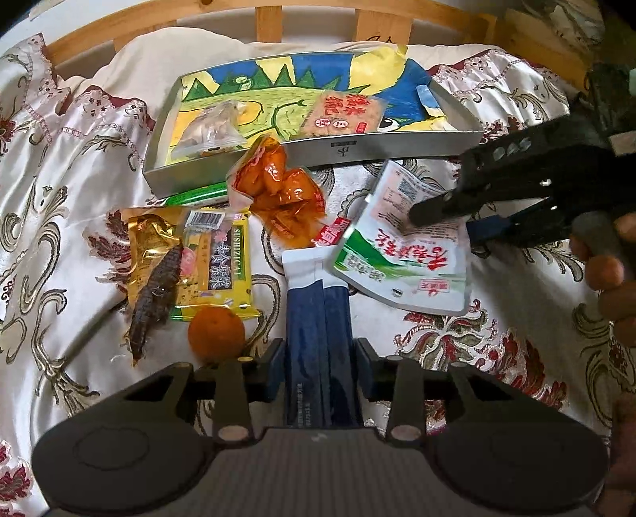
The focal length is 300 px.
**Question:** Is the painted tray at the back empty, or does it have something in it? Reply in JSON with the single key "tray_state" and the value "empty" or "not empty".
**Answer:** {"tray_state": "not empty"}

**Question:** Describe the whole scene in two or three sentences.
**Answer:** Several packaged snacks and a small round orange item lie on a pale fabric with a flowery, swirling pattern, in front of a tray with a colourful picture on it. A black gripper reaches in from the bottom, and a hand holds another black gripper-like tool at the right. A wooden rail runs along the back.

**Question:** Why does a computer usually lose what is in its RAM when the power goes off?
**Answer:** Ordinary RAM is volatile, meaning it needs constant power to hold its data.

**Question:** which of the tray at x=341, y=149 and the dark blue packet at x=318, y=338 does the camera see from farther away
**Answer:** the tray

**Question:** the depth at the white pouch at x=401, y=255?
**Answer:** 0.198m

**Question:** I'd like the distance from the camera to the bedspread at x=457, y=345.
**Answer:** 0.171m

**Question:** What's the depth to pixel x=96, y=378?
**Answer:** 0.133m

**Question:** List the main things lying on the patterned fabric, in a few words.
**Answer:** Painted tray, snack packets, small orange ball-shaped item, dark blue packets

